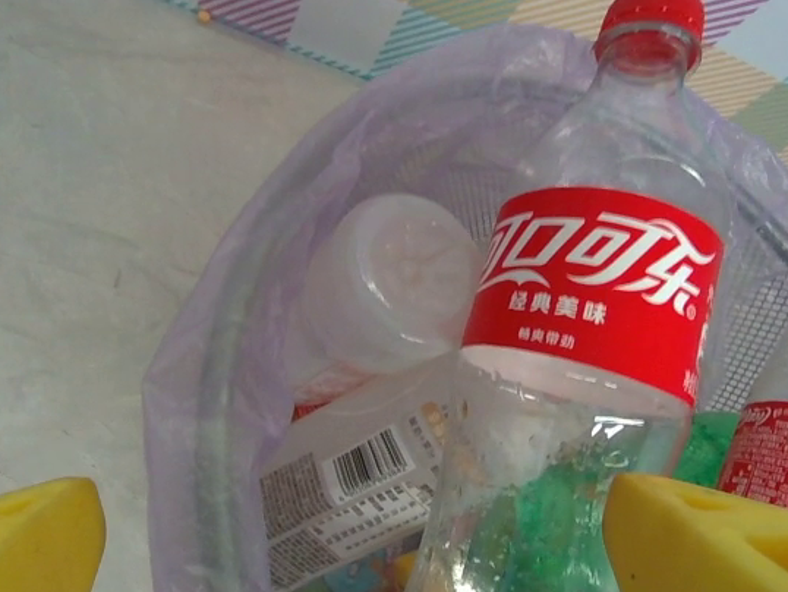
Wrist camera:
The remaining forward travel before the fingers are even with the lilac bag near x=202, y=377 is 1.3 in.
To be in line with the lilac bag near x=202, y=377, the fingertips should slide 1.2 in to the left.
